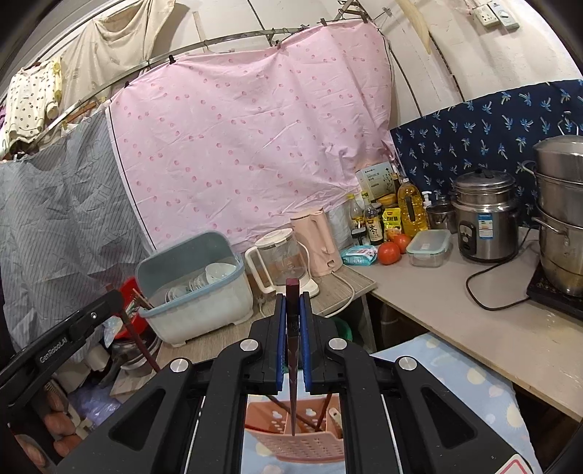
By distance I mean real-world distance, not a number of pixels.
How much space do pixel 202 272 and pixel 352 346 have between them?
86.8 cm

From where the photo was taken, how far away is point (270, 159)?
90.3 centimetres

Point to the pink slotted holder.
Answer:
(295, 438)

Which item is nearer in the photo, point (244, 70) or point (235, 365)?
point (235, 365)

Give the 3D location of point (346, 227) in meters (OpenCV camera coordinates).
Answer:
(0.261, -0.087, 1.086)

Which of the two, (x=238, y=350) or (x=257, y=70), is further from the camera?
(x=257, y=70)

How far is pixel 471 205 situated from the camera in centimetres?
51.3

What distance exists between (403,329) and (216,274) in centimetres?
77.9

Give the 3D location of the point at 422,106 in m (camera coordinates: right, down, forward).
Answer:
(0.654, -0.700, 0.843)

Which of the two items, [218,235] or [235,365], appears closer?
[235,365]

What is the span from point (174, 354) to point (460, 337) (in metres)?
0.852

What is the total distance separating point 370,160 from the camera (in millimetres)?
1095

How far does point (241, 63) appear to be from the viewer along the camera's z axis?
78.0cm

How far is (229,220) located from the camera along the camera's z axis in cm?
90.6

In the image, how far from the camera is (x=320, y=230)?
2.619 ft

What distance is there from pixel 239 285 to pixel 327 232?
13.71 inches

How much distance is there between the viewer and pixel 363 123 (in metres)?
0.968

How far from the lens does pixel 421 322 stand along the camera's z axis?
0.484 m
